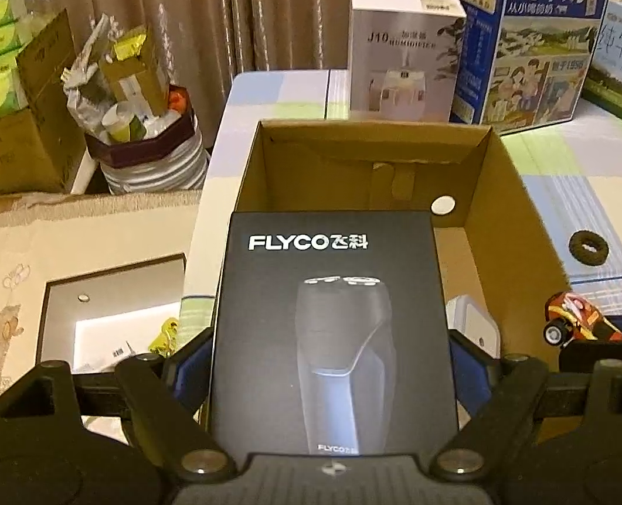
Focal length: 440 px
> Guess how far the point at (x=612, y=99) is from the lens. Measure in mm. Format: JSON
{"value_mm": 607}
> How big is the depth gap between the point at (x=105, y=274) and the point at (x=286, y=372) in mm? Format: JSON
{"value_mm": 507}
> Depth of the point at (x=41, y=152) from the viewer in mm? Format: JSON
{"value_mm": 887}
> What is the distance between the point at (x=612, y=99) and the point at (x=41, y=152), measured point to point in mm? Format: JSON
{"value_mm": 1219}
